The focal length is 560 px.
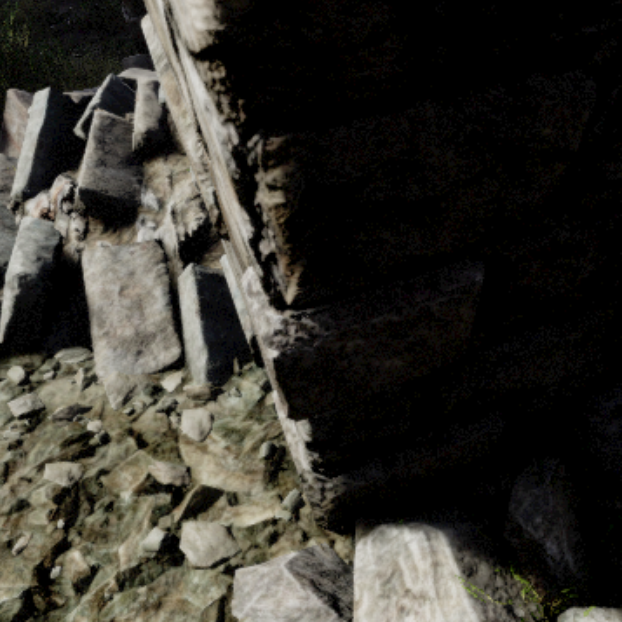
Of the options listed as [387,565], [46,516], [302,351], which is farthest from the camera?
[46,516]

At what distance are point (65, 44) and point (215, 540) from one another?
726cm

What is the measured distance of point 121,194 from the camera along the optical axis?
3.24m

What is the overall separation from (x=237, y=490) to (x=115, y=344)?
1.02m

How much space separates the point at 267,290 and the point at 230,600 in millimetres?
1252

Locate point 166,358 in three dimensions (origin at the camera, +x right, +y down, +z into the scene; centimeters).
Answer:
(-64, 24, 270)

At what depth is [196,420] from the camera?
239 cm

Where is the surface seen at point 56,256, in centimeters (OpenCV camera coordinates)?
(-122, -23, 305)

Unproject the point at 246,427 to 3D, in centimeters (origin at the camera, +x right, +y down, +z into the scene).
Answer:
(-26, 51, 236)

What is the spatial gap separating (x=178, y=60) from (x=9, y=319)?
2077mm

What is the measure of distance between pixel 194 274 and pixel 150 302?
254 millimetres

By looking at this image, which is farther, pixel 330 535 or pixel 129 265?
pixel 129 265

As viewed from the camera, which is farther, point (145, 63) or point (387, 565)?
point (145, 63)

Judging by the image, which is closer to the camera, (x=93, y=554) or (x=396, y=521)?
(x=396, y=521)

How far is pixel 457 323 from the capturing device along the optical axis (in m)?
1.15

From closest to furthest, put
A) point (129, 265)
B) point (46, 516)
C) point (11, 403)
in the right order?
point (46, 516) → point (11, 403) → point (129, 265)

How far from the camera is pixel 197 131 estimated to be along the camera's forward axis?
1.37 meters

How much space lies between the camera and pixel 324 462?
146cm

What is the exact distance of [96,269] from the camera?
2.95 metres

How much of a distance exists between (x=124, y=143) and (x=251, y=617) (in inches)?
108

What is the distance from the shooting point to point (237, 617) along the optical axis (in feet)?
5.60

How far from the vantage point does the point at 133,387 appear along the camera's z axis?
2612 mm

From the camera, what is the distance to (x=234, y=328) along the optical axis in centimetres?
278
